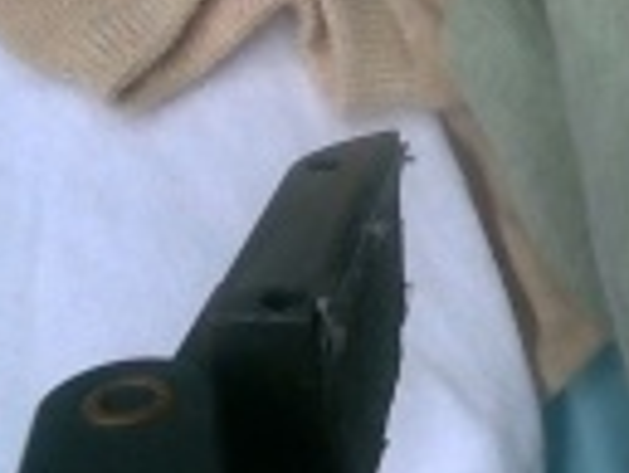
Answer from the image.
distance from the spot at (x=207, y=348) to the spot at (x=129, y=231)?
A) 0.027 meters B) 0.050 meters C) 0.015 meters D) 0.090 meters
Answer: D
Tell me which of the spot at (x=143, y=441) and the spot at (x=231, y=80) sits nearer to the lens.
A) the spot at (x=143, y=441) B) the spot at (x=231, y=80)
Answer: A
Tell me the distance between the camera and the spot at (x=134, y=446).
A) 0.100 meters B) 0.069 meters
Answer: B
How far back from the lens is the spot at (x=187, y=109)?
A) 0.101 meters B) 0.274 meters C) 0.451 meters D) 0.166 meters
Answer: D
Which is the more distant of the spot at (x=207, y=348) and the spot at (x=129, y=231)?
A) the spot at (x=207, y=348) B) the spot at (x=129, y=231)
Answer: B
